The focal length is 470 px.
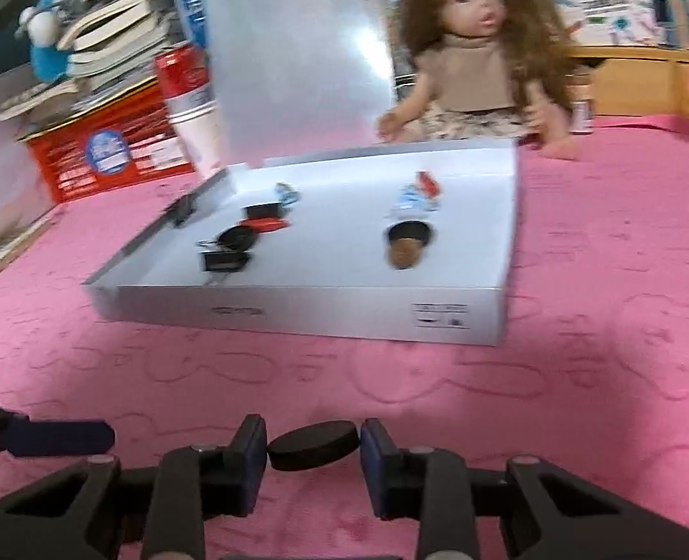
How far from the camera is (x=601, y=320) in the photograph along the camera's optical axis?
0.23 metres

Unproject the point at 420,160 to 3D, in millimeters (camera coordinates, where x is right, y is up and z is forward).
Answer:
(70, 110, 425)

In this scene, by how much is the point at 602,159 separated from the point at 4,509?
1.595 feet

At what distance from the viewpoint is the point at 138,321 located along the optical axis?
32.8cm

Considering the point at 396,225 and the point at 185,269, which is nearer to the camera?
the point at 396,225

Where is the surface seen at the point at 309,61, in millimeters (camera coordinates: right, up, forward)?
(-38, 260, 525)

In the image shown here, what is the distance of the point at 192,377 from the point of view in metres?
0.27

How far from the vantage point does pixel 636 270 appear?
0.851 ft

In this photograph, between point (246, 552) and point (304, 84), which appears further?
point (304, 84)

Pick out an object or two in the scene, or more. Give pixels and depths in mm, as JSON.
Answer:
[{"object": "small black disc", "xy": [315, 454], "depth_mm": 120}, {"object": "white cardboard tray", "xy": [292, 305], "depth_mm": 263}, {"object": "pink tabletop", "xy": [638, 417], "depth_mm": 176}]

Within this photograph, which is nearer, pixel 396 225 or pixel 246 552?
pixel 246 552

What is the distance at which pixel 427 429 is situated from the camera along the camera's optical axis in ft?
0.67

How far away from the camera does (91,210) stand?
650 mm

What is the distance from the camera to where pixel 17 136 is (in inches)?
27.52

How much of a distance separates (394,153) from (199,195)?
0.643 ft

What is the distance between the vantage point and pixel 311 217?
1.324 ft

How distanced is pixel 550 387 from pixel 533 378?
1.0 centimetres

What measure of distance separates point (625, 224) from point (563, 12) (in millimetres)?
302
